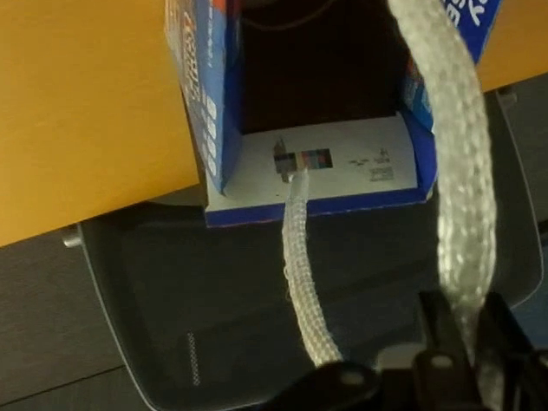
Checking the spot at (55, 257) against the spot at (21, 59), the one with less depth is the spot at (21, 59).
Going straight from the spot at (55, 257) to the spot at (233, 272) covers 151.8 cm.
Measured from the camera, the spot at (517, 213) is 66.6 cm away.
Between the spot at (21, 59) and the spot at (233, 26), the distance is 29.9 cm.
From the camera's viewpoint, the closer of the spot at (233, 26) and the spot at (336, 401) is the spot at (336, 401).
